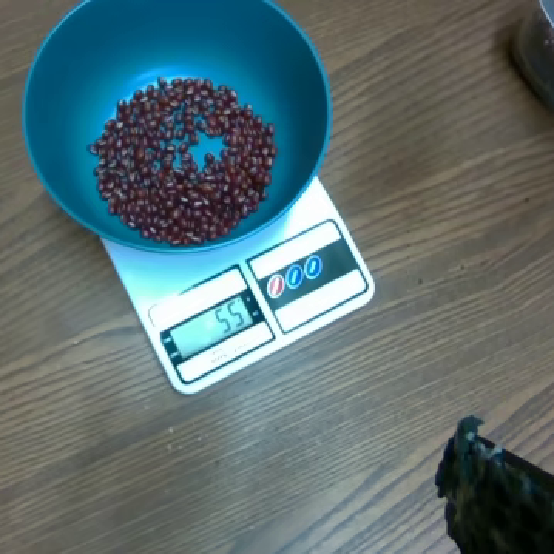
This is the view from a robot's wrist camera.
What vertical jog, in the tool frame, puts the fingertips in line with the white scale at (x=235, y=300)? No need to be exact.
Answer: down by 9 centimeters
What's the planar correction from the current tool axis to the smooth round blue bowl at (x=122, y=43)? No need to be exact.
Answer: left by 6 centimeters / up by 7 centimeters
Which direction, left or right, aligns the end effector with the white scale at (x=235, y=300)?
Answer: right
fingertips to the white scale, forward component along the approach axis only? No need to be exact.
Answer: 22 centimeters
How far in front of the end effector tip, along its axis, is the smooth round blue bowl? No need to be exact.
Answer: 28 centimeters
